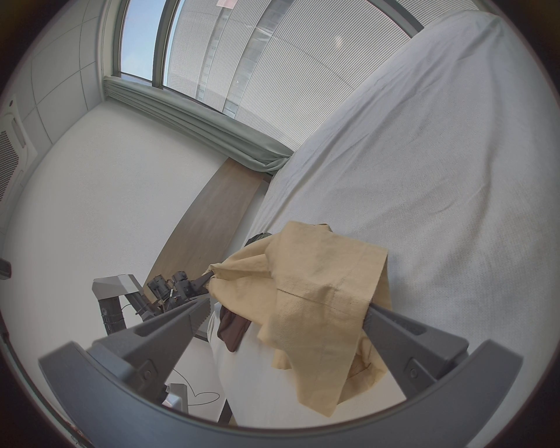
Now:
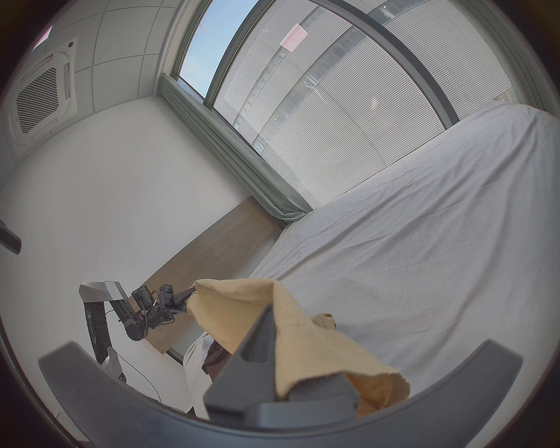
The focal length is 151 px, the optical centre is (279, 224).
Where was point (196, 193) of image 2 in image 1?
[172, 173]
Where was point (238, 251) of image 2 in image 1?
[230, 214]
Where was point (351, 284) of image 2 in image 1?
[341, 192]
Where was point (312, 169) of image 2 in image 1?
[282, 110]
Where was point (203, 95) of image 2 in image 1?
[149, 78]
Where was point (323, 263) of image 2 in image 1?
[309, 188]
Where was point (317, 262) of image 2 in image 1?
[303, 190]
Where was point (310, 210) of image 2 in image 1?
[291, 153]
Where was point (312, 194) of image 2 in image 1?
[290, 136]
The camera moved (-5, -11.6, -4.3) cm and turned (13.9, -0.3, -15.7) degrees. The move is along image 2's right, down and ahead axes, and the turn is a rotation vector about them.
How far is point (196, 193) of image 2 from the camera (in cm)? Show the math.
Match in image 1: (172, 173)
Lens distortion: too large to triangulate
Depth by eye ≈ 121.6 cm
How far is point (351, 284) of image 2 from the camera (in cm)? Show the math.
Match in image 1: (341, 192)
Lens distortion: too large to triangulate
Depth by eye ≈ 37.0 cm
